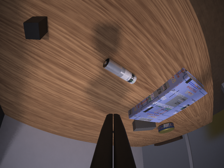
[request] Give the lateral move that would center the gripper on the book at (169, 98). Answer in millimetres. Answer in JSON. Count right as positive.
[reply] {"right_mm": 135}
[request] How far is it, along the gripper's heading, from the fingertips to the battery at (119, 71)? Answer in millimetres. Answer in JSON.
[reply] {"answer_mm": 93}
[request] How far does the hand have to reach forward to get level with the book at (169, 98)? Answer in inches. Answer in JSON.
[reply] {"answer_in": 4.4}
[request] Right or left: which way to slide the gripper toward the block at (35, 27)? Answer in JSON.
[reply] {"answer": "left"}
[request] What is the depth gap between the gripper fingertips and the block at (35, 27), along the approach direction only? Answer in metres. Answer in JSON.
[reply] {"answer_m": 0.054}
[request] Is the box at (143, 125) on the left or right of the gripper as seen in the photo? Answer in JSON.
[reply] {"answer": "right"}
